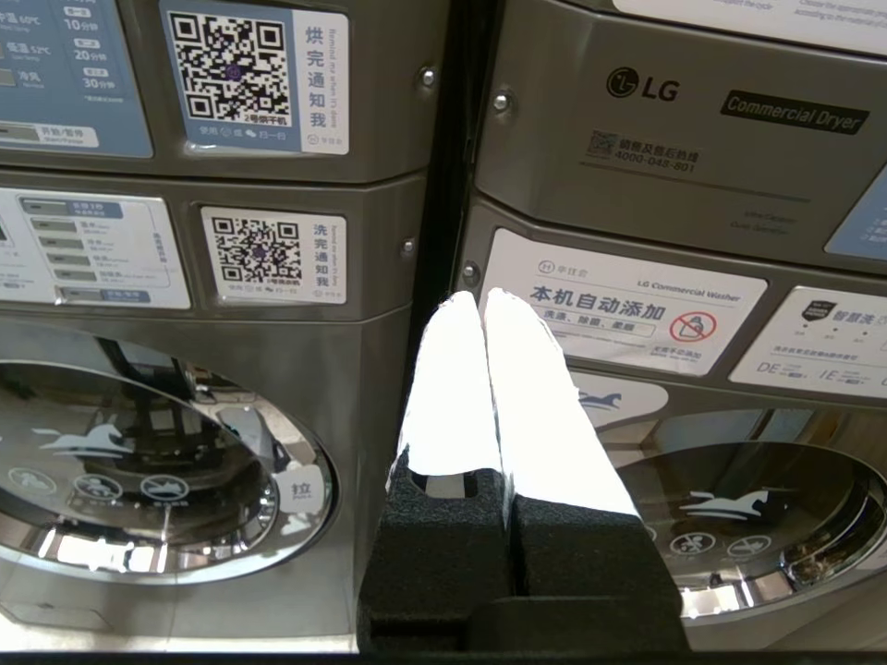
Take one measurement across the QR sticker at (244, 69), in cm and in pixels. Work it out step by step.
True span ≈ 6.3 cm
Opposite edges: (177, 65), (289, 73)
Apparent span = √((289 − 177)² + (73 − 65)²) = 112 px
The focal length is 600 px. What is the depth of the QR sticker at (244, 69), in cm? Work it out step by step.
Depth = focal length × true span ÷ apparent span = 600 × 6.3 ÷ 112 = 33.8 cm
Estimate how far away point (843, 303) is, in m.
0.431
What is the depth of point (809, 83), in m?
0.319
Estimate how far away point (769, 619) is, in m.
0.952
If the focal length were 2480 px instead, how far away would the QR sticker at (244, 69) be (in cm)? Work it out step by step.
Depth = focal length × true span ÷ apparent span = 2480 × 6.3 ÷ 112 = 139.5 cm
